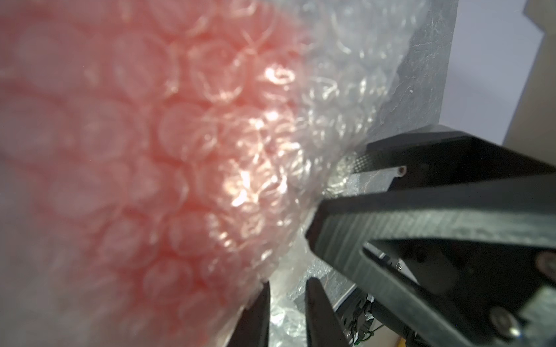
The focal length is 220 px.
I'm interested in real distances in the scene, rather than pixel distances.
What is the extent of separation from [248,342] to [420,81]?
0.411 meters

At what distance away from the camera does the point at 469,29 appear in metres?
0.413

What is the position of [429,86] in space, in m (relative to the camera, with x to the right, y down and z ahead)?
(0.267, -0.143, 0.382)

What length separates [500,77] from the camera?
419mm

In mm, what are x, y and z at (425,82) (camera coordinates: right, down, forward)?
(248, -143, 364)

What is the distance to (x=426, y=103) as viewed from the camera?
0.390 meters

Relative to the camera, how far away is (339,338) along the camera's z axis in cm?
6.4

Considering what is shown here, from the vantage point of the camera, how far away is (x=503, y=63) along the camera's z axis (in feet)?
1.357

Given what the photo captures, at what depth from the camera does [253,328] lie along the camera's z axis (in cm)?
6.3

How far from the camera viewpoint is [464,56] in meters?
0.423

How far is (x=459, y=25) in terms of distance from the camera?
0.416 m

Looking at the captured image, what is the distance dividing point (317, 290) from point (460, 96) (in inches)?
21.55

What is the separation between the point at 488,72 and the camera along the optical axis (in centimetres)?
42.1

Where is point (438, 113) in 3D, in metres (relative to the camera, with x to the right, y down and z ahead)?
(0.338, -0.119, 0.458)
